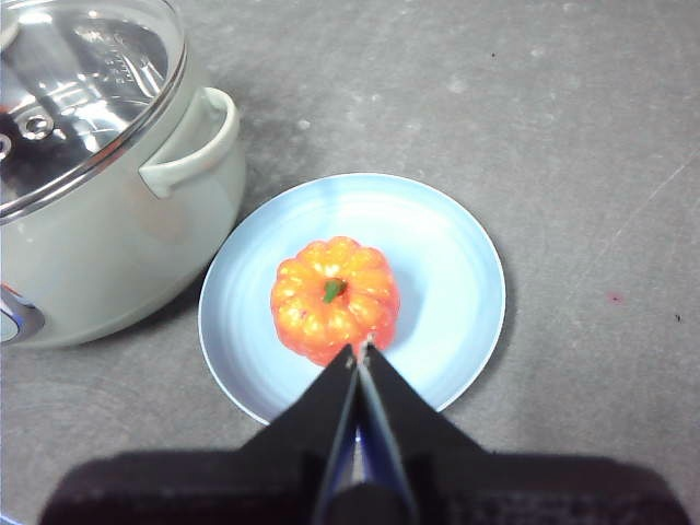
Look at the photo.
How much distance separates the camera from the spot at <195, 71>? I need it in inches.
12.0in

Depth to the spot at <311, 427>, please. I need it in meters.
0.085m

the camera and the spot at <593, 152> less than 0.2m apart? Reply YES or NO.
NO

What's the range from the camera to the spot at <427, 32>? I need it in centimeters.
51.1cm

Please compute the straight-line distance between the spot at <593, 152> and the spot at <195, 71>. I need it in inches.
11.9in

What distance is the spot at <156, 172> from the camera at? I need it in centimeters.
26.8cm

